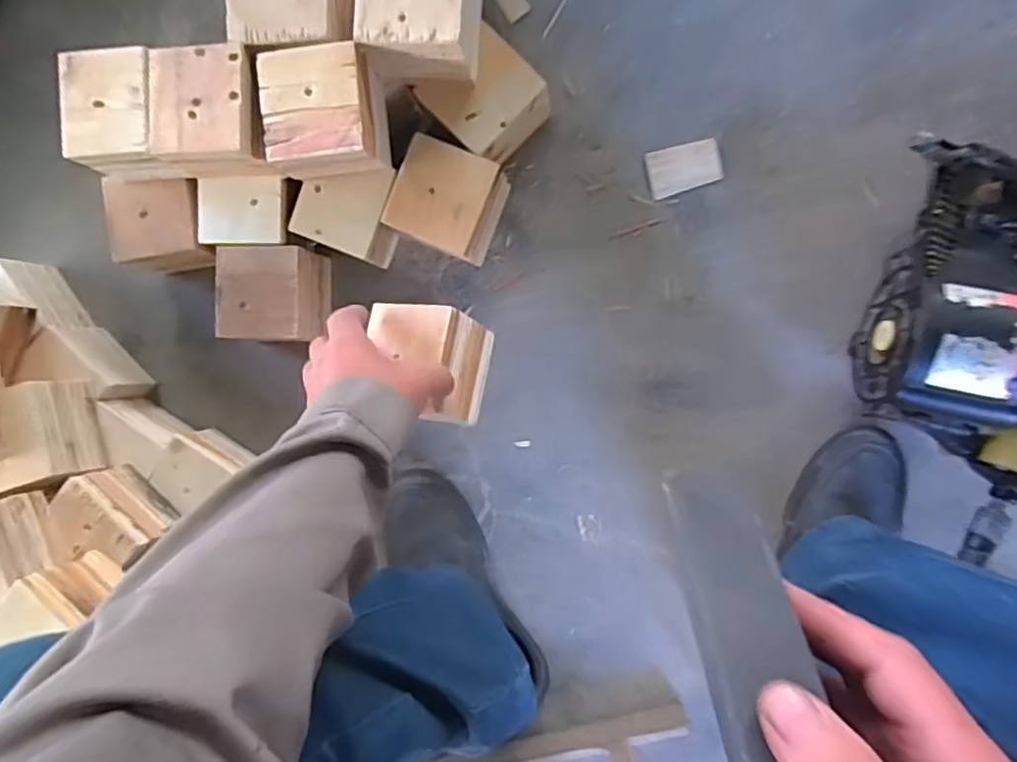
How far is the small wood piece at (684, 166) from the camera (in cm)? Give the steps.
Edge pixels: (647, 179), (721, 159)
Real size ≈ 7.9 cm
Size in pixels = √((721 - 647)² + (179 - 159)²) = 77 px
Focal length ≈ 650 px
Depth = focal length × real size / size in pixels = 650 × 7.9 / 77 = 66.7 cm
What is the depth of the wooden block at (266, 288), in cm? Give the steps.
Edge pixels: (214, 296), (332, 296)
Real size ≈ 12.5 cm
Size in pixels = 332 - 214 = 118 px
Depth = focal length × real size / size in pixels = 650 × 12.5 / 118 = 68.9 cm
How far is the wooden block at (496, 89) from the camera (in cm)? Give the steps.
Edge pixels: (423, 80), (504, 163)
Real size ≈ 11.6 cm
Size in pixels = √((504 - 423)² + (163 - 80)²) = 116 px
Depth = focal length × real size / size in pixels = 650 × 11.6 / 116 = 65.0 cm
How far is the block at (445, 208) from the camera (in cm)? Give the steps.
Edge pixels: (395, 178), (499, 220)
Real size ≈ 11.4 cm
Size in pixels = √((499 - 395)² + (220 - 178)²) = 112 px
Depth = focal length × real size / size in pixels = 650 × 11.4 / 112 = 66.2 cm
